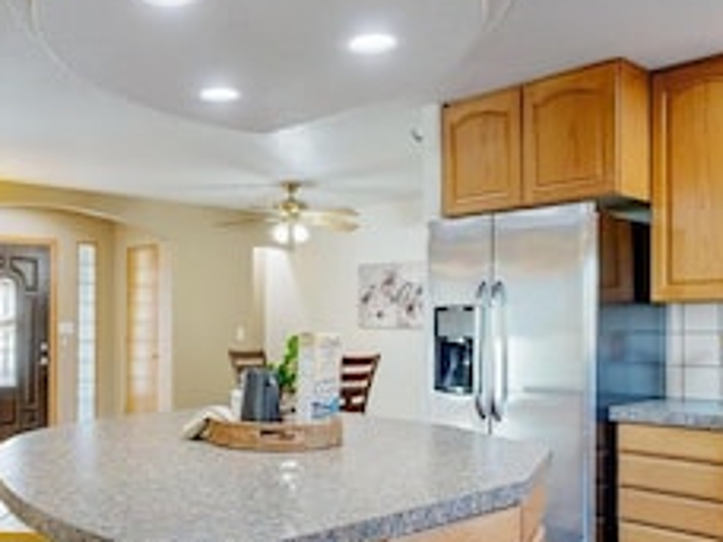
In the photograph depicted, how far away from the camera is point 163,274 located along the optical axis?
7.39m

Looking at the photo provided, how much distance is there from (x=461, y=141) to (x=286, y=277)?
4.65 m

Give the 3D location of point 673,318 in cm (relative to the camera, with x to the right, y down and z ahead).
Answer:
(134, 26, 390)

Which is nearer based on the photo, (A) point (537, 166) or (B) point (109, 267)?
(A) point (537, 166)

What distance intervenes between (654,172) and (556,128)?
44 cm

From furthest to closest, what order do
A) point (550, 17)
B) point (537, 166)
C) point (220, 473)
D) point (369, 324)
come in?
point (369, 324) → point (537, 166) → point (550, 17) → point (220, 473)

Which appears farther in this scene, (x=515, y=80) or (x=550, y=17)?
(x=515, y=80)

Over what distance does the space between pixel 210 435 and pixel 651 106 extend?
252cm

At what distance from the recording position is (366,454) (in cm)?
187

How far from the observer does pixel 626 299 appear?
12.0 ft

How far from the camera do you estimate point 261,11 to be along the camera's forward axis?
1.80 m

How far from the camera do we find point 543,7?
3024mm

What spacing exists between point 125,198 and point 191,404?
6.64ft

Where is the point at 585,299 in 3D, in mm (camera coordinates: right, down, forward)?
(850, 149, 3442)

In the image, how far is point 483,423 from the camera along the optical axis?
3.61 metres

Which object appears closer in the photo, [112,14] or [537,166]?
[112,14]

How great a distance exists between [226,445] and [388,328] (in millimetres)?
5715

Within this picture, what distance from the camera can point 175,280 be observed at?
7.30 metres

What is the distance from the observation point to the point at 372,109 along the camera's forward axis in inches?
173

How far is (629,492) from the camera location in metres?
3.36

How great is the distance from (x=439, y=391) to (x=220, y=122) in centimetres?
177

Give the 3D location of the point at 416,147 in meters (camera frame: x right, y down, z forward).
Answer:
(0.28, -0.71, 5.33)

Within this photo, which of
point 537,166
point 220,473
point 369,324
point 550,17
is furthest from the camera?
point 369,324
